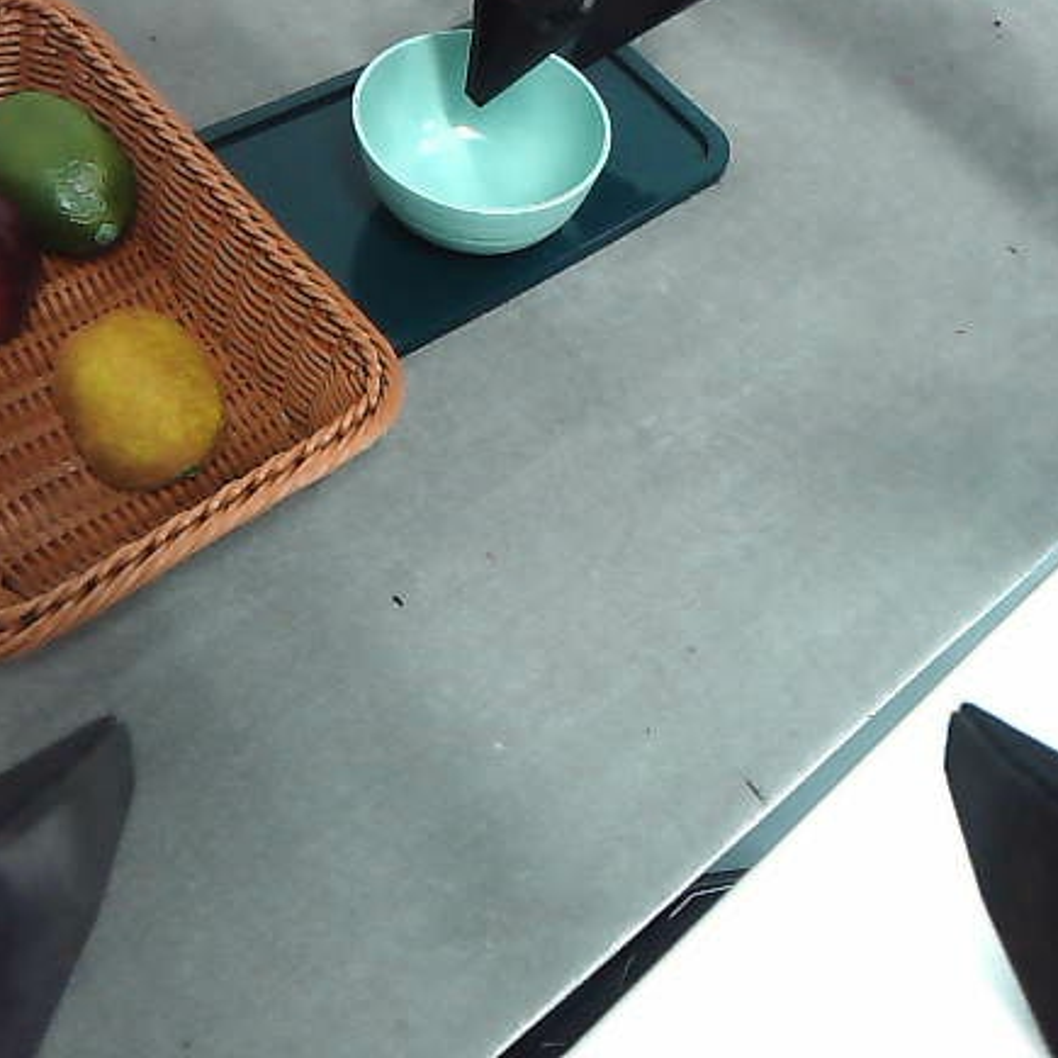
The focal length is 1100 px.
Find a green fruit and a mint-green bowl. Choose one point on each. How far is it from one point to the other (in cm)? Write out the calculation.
Green fruit: pixel (59, 166), depth ≈ 45.7 cm
Mint-green bowl: pixel (480, 147), depth ≈ 56.5 cm
Difference in the image plane ≈ 17.2 cm
Depth difference = 56.5 - 45.7 = 10.8 cm
Straight-line distance = √(difference in the image plane² + depth difference²) = √(17.2² + 10.8²) = 20.3 cm
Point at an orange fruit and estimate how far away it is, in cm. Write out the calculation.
Position in the image: (134, 395)
Edge pixels: (98, 321), (186, 476)
Apparent span = √((186 - 98)² + (476 - 321)²) = 178 px
True span ≈ 6.7 cm
Distance from the camera = focal length · true span / apparent span = 1100 · 6.7 / 178 = 41.4 cm
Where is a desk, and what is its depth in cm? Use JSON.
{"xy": [723, 451], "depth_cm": 50.7}
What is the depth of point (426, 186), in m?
0.55
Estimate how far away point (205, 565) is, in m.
0.44
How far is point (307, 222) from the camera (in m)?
0.54
